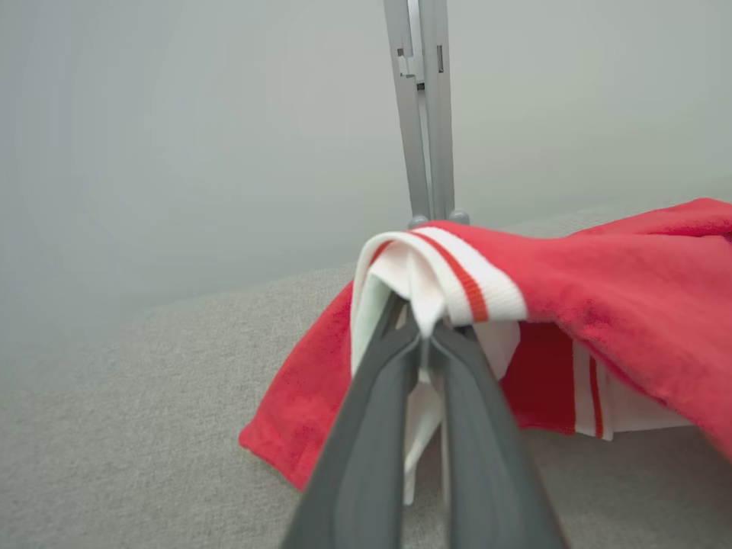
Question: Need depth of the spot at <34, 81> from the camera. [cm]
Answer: 47.6 cm.

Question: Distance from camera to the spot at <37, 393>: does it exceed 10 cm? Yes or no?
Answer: Yes.

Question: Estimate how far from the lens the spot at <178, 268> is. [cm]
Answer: 65.0 cm.

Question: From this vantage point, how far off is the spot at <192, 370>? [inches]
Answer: 10.5 in.

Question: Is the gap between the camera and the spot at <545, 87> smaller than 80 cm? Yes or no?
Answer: Yes.

